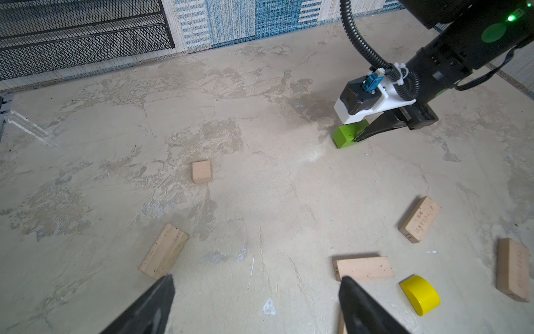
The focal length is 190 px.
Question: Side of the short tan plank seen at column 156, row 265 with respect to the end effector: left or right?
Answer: Measured against the claw, the short tan plank seen at column 156, row 265 lies left.

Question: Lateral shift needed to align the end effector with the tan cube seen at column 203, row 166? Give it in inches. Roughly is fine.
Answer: Taken left-right from the claw, the tan cube seen at column 203, row 166 is located 3 inches to the left.

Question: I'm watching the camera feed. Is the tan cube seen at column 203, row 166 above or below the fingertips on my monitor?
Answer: The tan cube seen at column 203, row 166 appears above the fingertips in the picture.

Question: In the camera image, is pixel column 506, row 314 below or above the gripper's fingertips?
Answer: In the camera image, pixel column 506, row 314 is below the gripper's fingertips.

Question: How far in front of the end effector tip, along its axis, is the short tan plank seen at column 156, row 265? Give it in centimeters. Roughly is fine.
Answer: The along-axis distance from the fingertips to the short tan plank seen at column 156, row 265 works out to 10 centimeters.

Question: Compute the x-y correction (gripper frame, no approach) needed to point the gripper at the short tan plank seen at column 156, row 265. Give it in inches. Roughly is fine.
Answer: Aligning the claw with the short tan plank seen at column 156, row 265 in the gripper frame takes 5 inches to the left and 5 inches down.

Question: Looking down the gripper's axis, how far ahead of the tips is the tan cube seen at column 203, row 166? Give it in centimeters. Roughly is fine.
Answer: In the pointing direction, the distance still to close between the jaws and the tan cube seen at column 203, row 166 is 22 centimeters.

